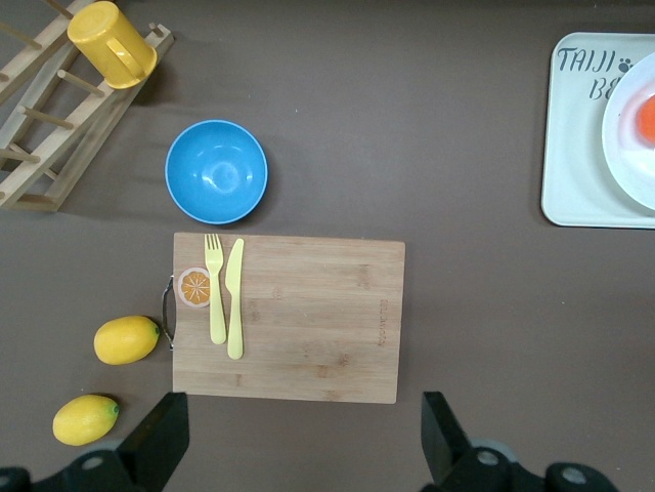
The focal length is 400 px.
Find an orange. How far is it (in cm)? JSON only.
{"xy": [194, 279], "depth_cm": 56.4}
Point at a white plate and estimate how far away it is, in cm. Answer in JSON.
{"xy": [628, 153], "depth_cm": 56.1}
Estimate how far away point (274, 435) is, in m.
0.592
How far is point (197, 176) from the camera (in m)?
0.548
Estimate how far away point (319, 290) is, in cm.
56.7
